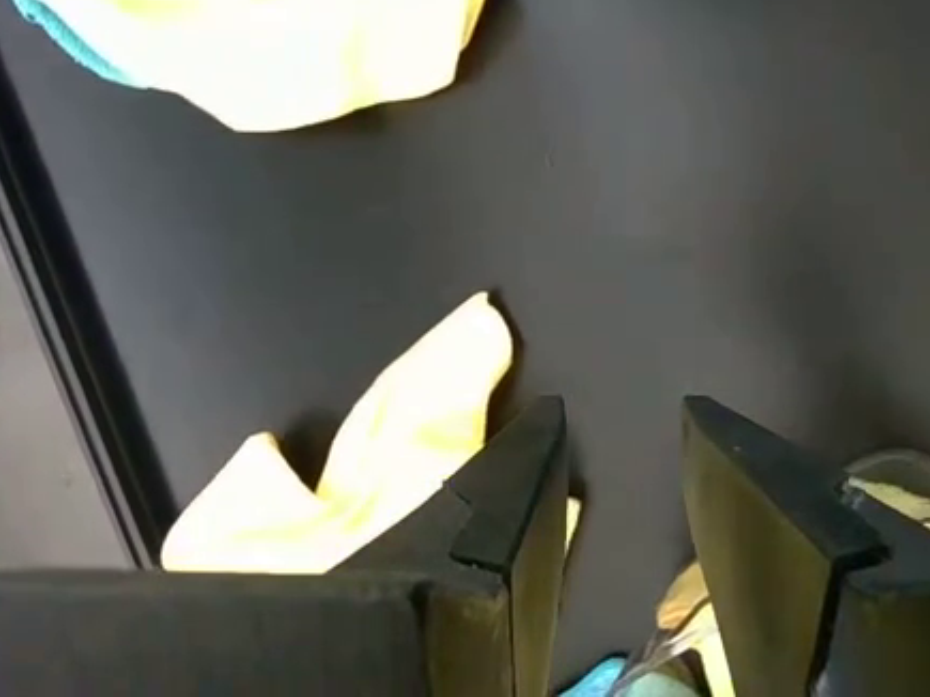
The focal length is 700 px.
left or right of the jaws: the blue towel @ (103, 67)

left

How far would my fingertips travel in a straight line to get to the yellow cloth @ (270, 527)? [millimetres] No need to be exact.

318

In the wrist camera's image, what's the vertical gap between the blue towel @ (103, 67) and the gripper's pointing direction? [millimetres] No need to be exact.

57 up

